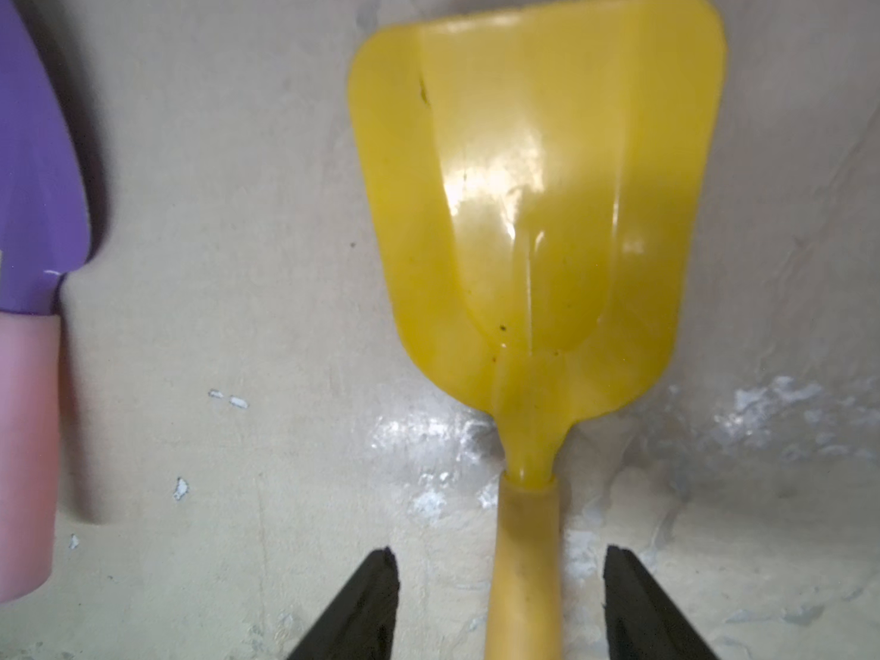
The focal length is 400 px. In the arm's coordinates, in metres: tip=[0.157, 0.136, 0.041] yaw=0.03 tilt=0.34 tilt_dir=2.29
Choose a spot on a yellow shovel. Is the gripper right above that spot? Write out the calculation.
Yellow shovel: at (534, 119)
Where the gripper would land: (512, 536)
Error right in the image ≈ 0.004 m
Error up in the image ≈ 0.097 m
Image right, in the arm's axes = (cos(yaw), sin(yaw)) = (cos(0.03), sin(0.03)) = (1.000, 0.030)
Image up, in the arm's axes = (-sin(yaw), cos(yaw)) = (-0.030, 1.000)
Move = error right * image right + error up * image up = 0.004 * (1.000, 0.030) + 0.097 * (-0.030, 1.000) = (0.001, 0.097) m
New position = tip + move = (0.157, 0.136) + (0.001, 0.097) = (0.158, 0.233) m
Length of the move = sqrt(0.001^2 + 0.097^2) = 0.097 m
Lined up (within 0.02 m)? 0.097 >= 0.02, so no
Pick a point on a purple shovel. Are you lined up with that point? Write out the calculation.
Purple shovel: at (26, 152)
Where the gripper would land: (512, 536)
Error right in the image ≈ -0.169 m
Error up in the image ≈ 0.101 m
Image right, in the arm's axes = (cos(yaw), sin(yaw)) = (cos(0.03), sin(0.03)) = (1.000, 0.030)
Image up, in the arm's axes = (-sin(yaw), cos(yaw)) = (-0.030, 1.000)
Move = error right * image right + error up * image up = -0.169 * (1.000, 0.030) + 0.101 * (-0.030, 1.000) = (-0.172, 0.096) m
New position = tip + move = (0.157, 0.136) + (-0.172, 0.096) = (-0.015, 0.232) m
Length of the move = sqrt((-0.172)^2 + 0.096^2) = 0.197 m
Lined up (within 0.02 m)? 0.197 >= 0.02, so no
